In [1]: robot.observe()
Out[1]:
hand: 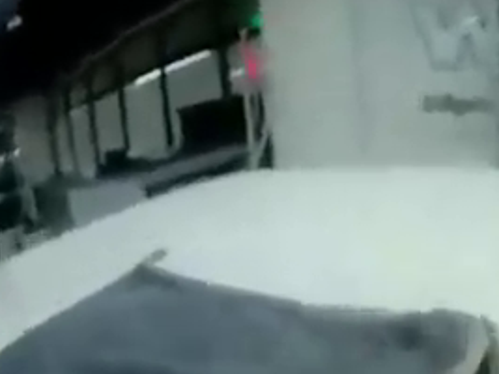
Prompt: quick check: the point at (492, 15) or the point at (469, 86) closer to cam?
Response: point at (492, 15)

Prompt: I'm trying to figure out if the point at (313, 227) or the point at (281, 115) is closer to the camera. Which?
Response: point at (313, 227)

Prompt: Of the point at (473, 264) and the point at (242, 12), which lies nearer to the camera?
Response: point at (473, 264)

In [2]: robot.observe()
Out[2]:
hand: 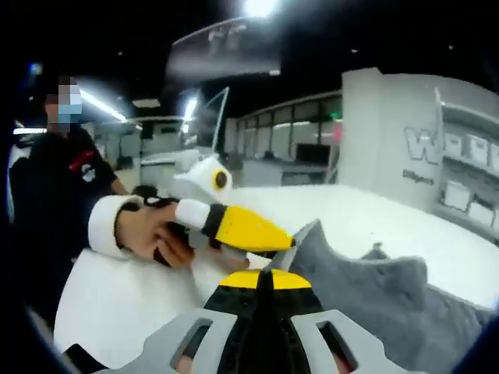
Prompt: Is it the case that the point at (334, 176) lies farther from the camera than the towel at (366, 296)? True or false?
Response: True

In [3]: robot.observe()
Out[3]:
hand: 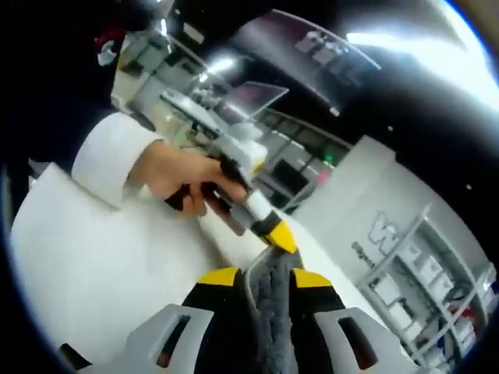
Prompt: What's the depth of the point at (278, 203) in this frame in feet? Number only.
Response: 9.3

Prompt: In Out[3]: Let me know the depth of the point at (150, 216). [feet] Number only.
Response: 0.6

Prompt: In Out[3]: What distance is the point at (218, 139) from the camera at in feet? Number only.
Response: 0.7

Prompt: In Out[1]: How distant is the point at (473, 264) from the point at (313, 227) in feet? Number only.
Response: 0.8

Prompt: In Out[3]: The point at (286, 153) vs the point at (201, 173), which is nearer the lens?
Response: point at (201, 173)

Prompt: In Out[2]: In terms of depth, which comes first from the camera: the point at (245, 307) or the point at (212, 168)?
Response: point at (245, 307)

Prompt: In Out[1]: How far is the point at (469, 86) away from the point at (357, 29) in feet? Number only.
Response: 2.8

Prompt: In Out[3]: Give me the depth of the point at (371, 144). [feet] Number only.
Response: 7.8

